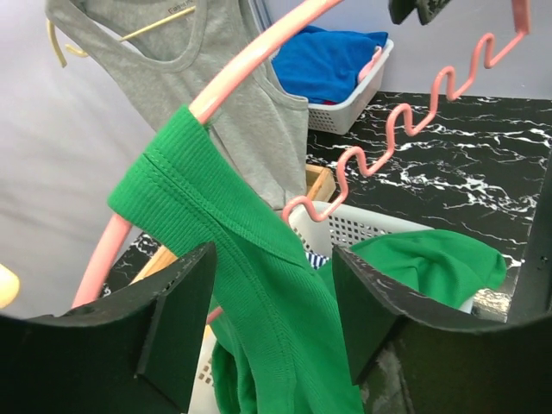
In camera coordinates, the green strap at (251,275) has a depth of 0.158 metres.
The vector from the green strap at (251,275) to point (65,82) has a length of 0.604 metres.
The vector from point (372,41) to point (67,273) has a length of 0.805 metres.
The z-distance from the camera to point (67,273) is 0.664 metres.
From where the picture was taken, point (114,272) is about 0.721 metres away.
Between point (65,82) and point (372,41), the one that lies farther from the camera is point (372,41).
